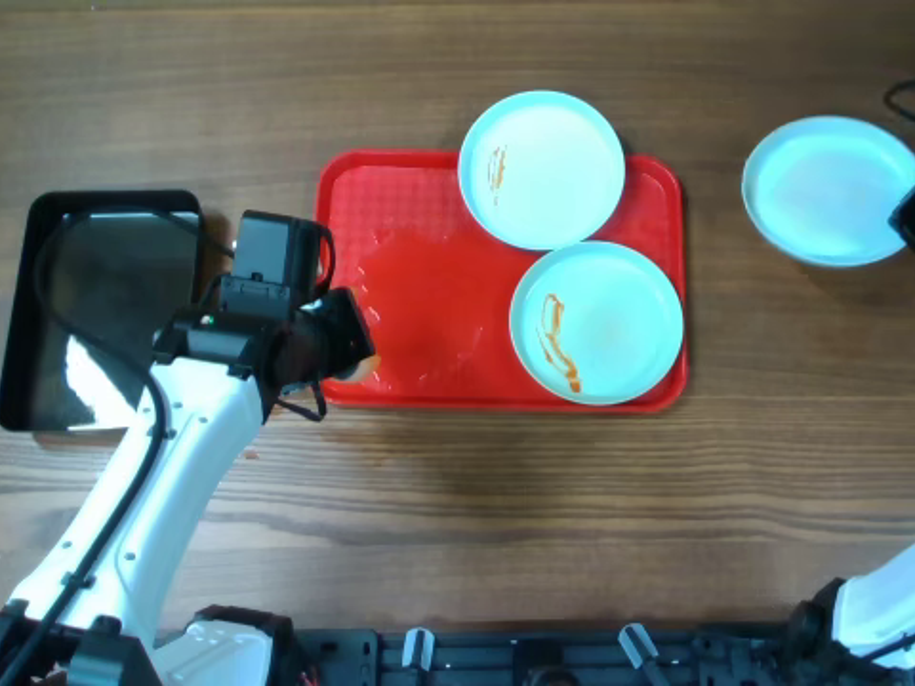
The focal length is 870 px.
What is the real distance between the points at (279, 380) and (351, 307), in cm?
16.9
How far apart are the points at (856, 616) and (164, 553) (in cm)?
49.4
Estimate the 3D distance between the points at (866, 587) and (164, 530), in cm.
50.2
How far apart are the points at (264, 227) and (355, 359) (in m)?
0.160
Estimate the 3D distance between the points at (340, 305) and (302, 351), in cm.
12.5
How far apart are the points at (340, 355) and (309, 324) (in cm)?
6.0
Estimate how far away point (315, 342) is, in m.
0.682
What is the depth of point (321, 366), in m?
0.709
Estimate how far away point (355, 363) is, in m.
0.733
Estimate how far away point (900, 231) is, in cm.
79.4
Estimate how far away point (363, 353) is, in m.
0.732
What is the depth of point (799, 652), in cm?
72.0
